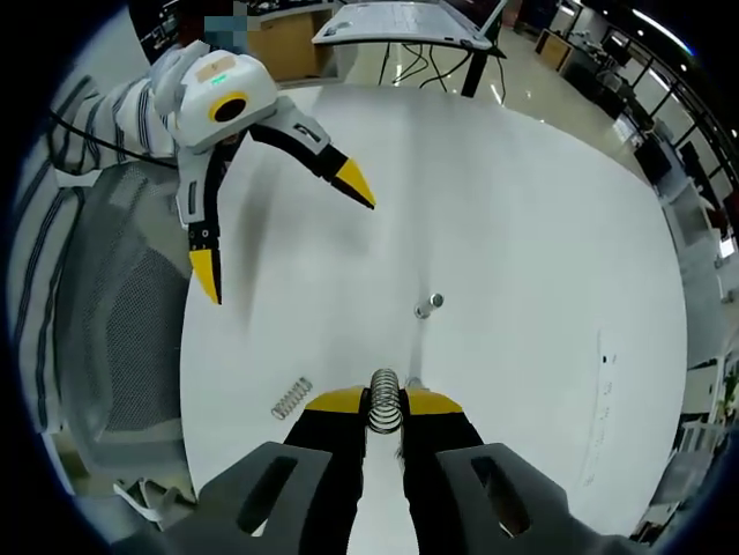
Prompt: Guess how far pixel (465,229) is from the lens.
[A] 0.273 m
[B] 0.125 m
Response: A

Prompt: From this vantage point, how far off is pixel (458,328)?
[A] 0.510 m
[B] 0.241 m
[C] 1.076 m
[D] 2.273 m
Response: B

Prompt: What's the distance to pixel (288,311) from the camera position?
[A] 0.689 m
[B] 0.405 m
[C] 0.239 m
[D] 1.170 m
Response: C

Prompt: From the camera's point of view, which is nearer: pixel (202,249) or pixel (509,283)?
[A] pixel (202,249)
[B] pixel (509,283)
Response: A

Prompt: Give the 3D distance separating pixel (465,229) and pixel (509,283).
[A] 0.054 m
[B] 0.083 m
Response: B

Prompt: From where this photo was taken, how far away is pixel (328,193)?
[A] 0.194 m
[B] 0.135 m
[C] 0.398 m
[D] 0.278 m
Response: D

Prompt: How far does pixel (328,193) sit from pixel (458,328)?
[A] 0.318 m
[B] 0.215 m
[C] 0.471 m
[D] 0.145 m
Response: B

